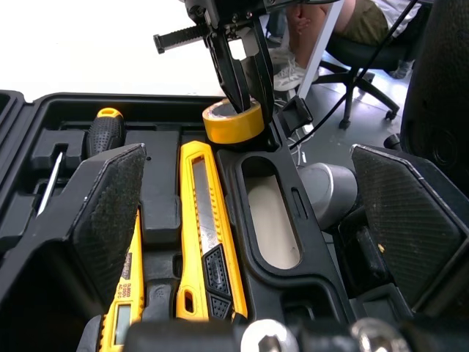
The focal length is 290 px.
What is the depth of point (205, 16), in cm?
19.7
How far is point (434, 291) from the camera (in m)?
0.063
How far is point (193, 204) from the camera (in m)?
0.186
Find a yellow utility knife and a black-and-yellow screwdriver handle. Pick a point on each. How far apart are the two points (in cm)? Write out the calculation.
Yellow utility knife: at (210, 293), depth ≈ 15.0 cm
Black-and-yellow screwdriver handle: at (106, 133), depth ≈ 20.6 cm
Difference across the image ≈ 12.1 cm
Depth difference = 20.6 - 15.0 = 5.6 cm
Total distance = sqrt(difference across the image^2 + depth difference^2) = sqrt(12.1^2 + 5.6^2) = 13.3 cm
